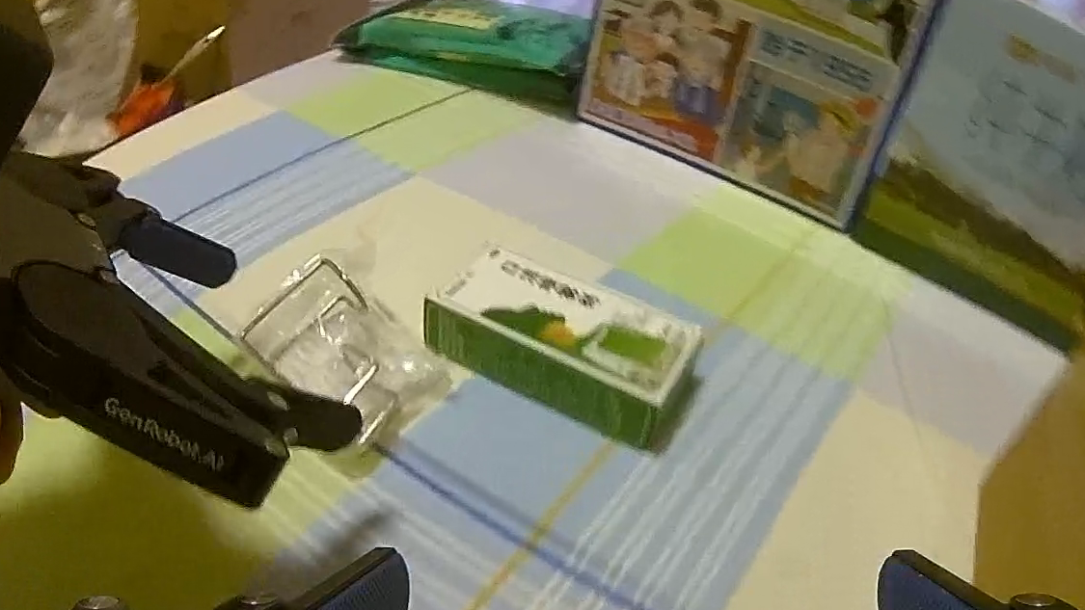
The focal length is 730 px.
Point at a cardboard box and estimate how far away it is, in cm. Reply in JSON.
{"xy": [610, 361], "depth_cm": 29.6}
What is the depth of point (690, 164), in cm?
50.4
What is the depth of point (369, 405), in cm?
28.6
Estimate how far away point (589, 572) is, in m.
0.259
